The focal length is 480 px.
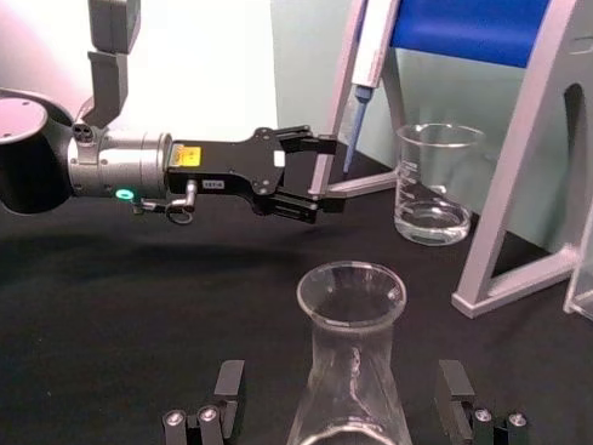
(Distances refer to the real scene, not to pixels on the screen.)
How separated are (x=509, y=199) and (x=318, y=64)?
23.66 inches

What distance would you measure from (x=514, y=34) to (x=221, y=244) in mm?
353

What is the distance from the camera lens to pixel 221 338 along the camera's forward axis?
0.391 metres

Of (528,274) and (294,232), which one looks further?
(294,232)

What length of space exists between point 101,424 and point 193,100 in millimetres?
835

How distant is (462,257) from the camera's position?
0.494 metres

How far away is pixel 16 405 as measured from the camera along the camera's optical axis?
338mm

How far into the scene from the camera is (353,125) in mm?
590

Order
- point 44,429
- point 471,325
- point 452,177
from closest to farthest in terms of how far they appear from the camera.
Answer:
point 44,429 < point 471,325 < point 452,177

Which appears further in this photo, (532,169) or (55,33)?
(55,33)

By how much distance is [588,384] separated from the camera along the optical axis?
0.329 metres

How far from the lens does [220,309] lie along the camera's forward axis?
427mm

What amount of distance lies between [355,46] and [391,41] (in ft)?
0.155

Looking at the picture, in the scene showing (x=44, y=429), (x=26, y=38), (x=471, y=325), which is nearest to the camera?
(x=44, y=429)

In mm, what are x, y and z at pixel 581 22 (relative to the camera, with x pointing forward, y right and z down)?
(329, 204, -143)

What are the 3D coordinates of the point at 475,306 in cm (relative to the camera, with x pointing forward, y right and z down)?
(40.0, 15.4, 7.2)

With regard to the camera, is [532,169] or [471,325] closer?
[471,325]

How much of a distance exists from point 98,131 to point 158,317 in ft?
0.535

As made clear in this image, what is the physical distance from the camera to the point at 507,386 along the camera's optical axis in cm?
33.3

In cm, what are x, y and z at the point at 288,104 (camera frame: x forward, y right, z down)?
(105.4, -1.8, -25.9)

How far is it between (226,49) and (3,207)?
564mm

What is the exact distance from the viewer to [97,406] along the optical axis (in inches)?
13.14

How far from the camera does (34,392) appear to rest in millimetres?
348
